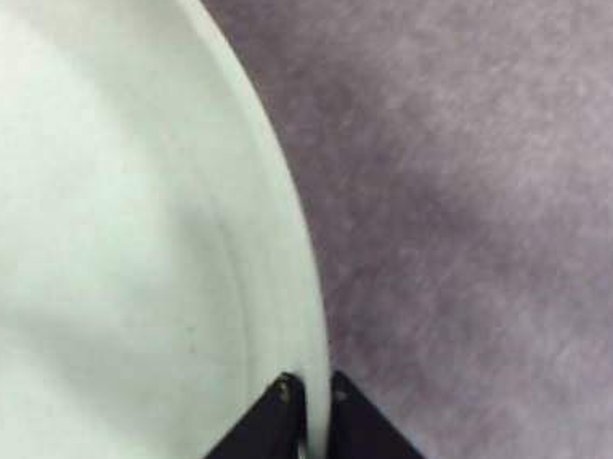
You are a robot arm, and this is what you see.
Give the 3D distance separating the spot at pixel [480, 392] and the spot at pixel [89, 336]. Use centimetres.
Estimated: 9.3cm.

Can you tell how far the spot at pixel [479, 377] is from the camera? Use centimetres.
That's 16.3cm.

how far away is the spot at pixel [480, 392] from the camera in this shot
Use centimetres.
Estimated at 16.3cm.

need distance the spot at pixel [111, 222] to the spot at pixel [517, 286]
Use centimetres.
It comes to 9.4cm.

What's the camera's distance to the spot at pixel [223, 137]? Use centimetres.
Around 15.2cm.

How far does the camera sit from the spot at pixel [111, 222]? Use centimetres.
Depth: 17.0cm.

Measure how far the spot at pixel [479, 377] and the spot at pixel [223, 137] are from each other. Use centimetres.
Estimated: 7.8cm.

